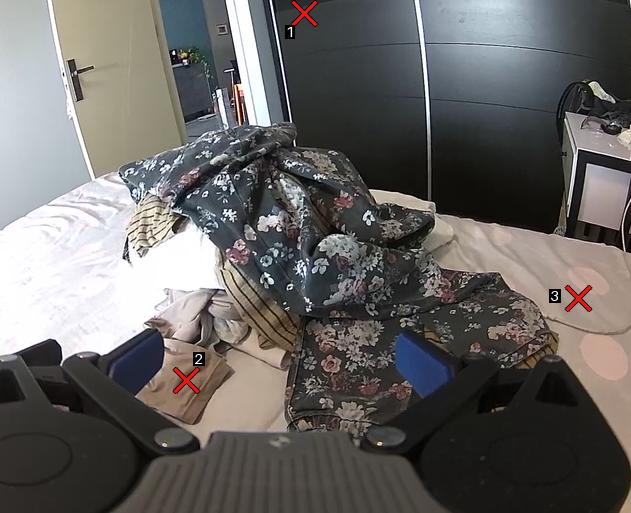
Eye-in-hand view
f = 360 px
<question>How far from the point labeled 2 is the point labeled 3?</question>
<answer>21.2 in</answer>
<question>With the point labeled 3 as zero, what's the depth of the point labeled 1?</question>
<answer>40.8 in</answer>
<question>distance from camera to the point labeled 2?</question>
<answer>15.5 in</answer>
